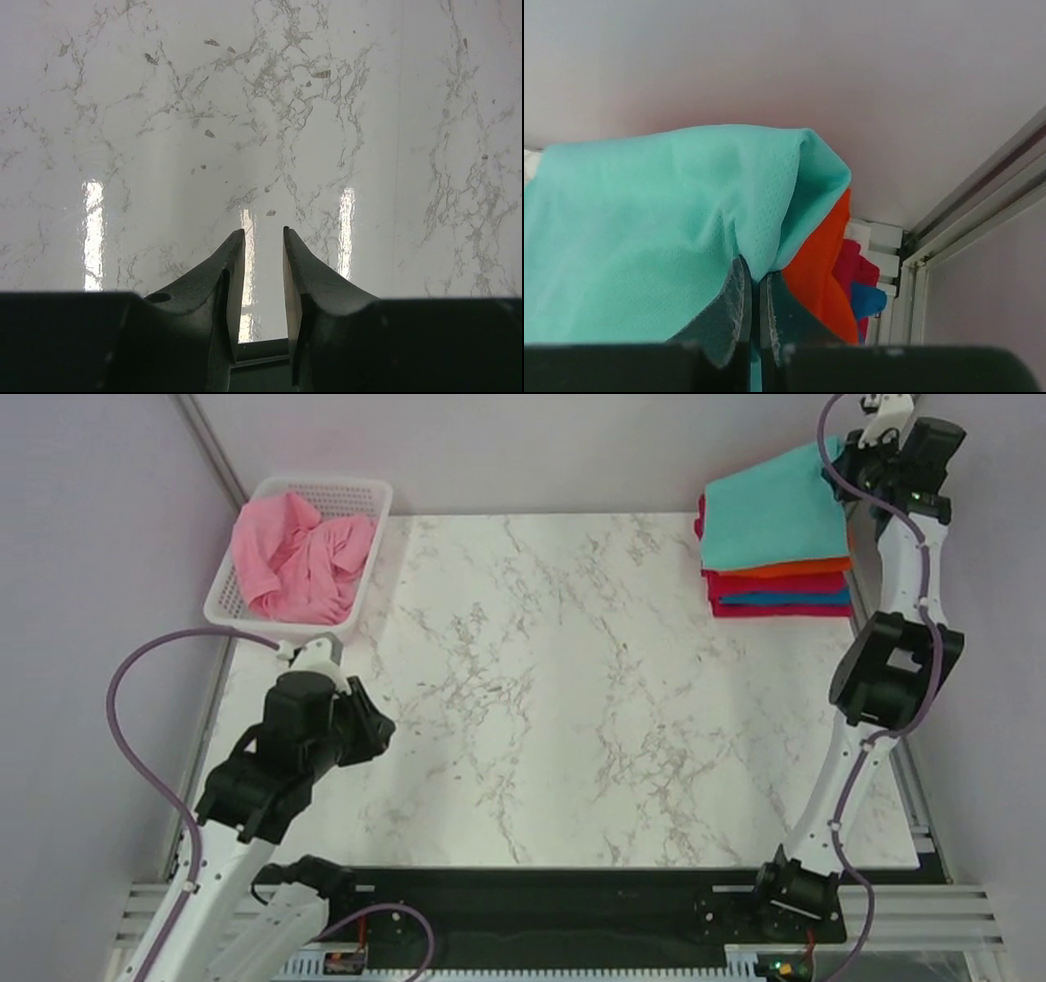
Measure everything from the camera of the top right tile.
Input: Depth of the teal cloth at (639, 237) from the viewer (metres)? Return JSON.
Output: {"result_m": 0.191}
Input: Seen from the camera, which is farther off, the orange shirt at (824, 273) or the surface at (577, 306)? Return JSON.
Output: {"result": "orange shirt at (824, 273)"}
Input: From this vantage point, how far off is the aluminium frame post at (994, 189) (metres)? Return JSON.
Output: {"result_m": 0.285}
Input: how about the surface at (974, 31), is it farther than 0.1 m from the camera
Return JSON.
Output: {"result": true}
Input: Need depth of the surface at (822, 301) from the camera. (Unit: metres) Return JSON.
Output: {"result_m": 0.226}
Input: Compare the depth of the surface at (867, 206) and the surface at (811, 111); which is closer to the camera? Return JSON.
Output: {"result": "surface at (811, 111)"}
